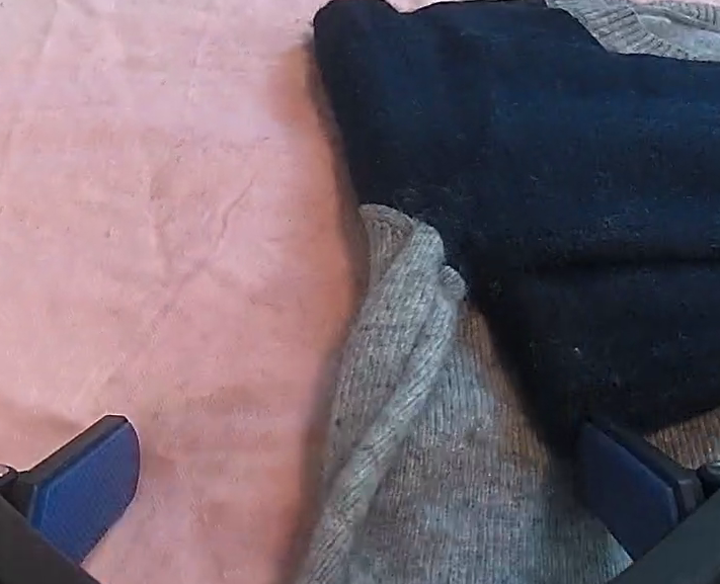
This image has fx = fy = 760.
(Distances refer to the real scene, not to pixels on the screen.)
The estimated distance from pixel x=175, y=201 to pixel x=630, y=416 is 0.127 m.
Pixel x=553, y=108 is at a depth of 0.221 m.
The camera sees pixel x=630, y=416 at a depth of 0.143 m.
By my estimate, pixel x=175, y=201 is 0.199 m from the camera.
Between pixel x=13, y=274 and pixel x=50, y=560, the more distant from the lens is pixel x=13, y=274.
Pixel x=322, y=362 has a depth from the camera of 0.161 m.
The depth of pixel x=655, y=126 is 0.212 m.
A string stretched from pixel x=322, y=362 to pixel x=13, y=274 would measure 0.082 m.
